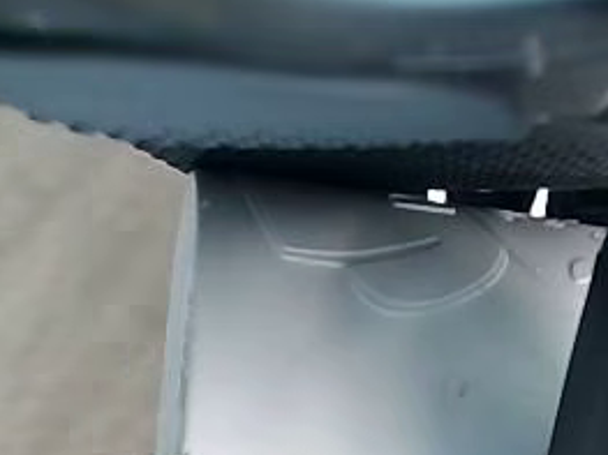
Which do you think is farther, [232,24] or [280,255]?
[280,255]

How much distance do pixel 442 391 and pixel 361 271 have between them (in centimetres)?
1.8

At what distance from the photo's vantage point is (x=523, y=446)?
7.7cm

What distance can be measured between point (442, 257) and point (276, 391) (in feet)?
0.09

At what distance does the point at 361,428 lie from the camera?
76 millimetres

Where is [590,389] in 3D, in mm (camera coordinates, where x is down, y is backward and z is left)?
(14, -58, -26)

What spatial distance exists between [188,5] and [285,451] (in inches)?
1.77

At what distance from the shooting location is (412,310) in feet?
0.27

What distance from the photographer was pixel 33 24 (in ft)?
0.18

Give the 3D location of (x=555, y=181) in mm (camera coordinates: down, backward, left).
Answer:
(-6, -84, -31)

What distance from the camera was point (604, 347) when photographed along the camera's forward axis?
56mm

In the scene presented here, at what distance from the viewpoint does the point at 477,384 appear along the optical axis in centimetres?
7.9

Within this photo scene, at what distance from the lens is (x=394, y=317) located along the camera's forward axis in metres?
0.08

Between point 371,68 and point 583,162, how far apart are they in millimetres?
35

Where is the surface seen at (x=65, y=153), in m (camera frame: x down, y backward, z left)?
(-0.090, -1.046, 0.315)

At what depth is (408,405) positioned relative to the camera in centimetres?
7.8

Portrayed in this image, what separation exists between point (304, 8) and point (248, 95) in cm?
1.1

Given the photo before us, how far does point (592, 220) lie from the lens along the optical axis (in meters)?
0.10
